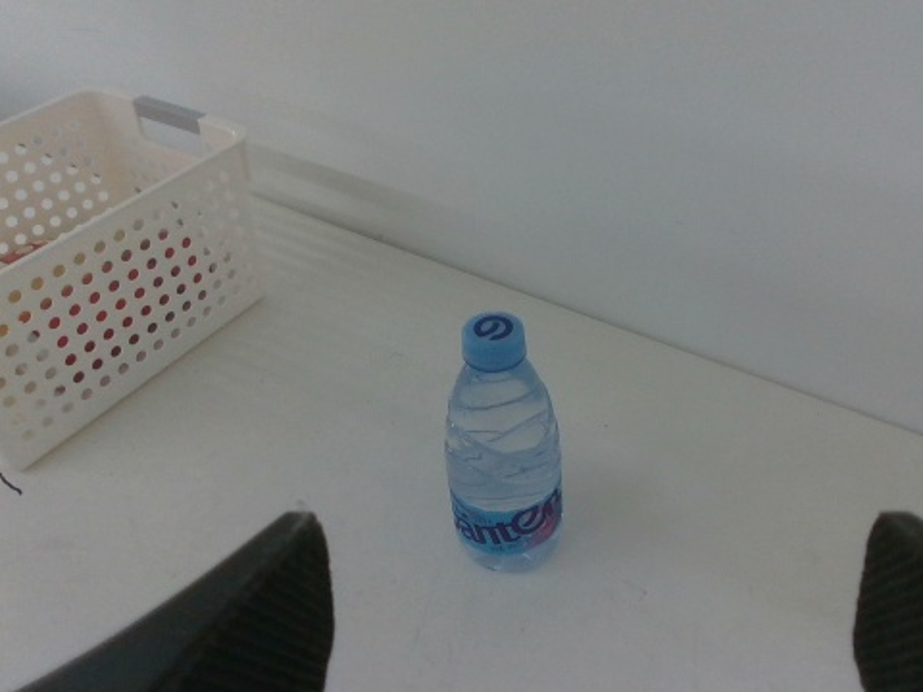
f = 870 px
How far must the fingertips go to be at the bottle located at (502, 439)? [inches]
13 in

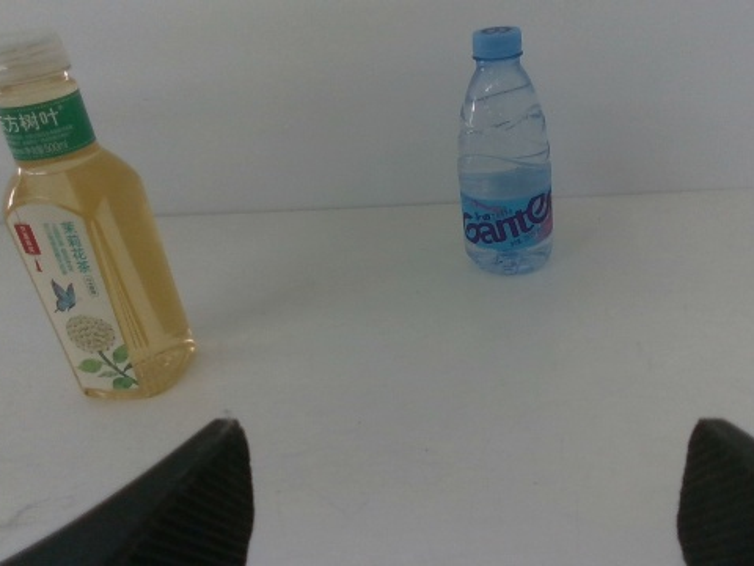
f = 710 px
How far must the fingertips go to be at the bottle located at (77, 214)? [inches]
12 in

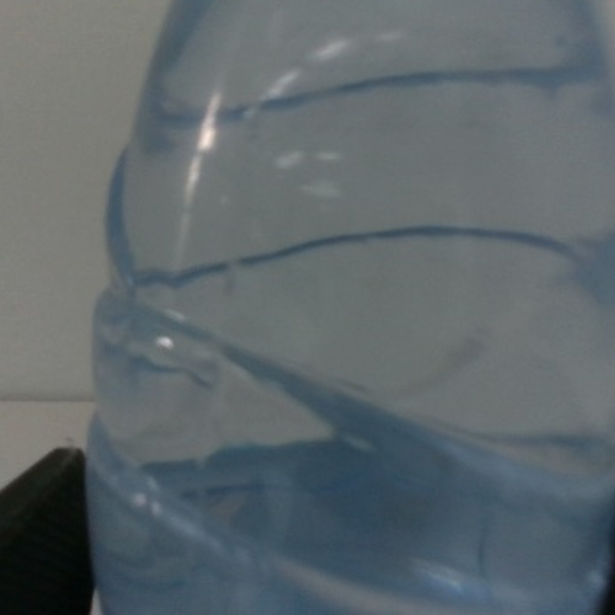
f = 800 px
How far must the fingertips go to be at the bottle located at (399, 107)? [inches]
4 in

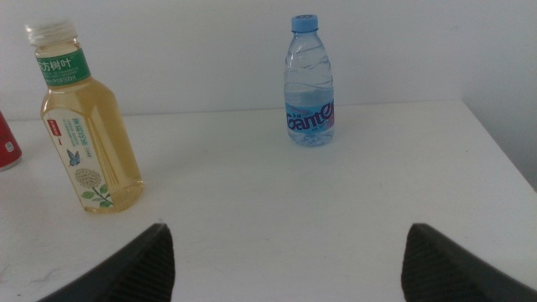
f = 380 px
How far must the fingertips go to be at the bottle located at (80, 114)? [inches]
12 in

